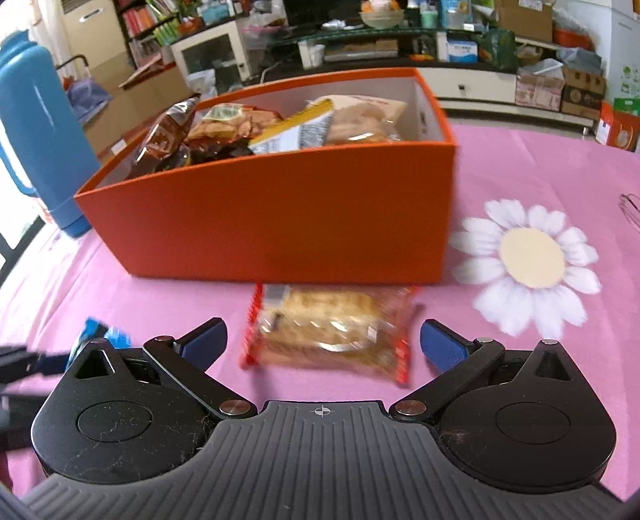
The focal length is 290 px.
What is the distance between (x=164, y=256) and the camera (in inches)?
8.51

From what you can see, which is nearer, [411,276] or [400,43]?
[411,276]

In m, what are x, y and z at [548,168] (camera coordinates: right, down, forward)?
(0.256, -0.094, 0.265)

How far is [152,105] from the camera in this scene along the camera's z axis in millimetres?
1198

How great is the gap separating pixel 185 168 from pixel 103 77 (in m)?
2.378

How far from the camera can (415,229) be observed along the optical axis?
156 millimetres

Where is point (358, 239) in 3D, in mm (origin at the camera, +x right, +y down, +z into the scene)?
(18, -6, 165)

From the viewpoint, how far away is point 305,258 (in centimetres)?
18.3

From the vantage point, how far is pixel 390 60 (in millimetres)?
1203

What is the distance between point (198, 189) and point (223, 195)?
1.6 cm

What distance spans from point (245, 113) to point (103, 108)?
4.479 feet

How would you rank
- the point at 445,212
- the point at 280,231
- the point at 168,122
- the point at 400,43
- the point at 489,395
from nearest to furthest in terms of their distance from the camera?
the point at 489,395 < the point at 445,212 < the point at 280,231 < the point at 168,122 < the point at 400,43

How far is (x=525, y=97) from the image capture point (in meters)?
1.066

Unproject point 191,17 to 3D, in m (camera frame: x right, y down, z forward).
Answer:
(-0.818, -1.412, 1.254)

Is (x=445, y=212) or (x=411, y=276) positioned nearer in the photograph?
(x=445, y=212)

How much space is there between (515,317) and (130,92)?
1.634 m

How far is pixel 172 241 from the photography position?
0.652 ft

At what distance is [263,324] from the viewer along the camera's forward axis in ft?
0.560

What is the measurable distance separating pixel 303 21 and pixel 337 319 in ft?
5.908

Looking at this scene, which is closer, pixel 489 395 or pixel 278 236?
pixel 489 395

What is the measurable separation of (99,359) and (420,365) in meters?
0.156

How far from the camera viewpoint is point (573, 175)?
0.251 meters

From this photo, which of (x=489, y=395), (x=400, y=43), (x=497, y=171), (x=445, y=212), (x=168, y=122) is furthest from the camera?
(x=400, y=43)
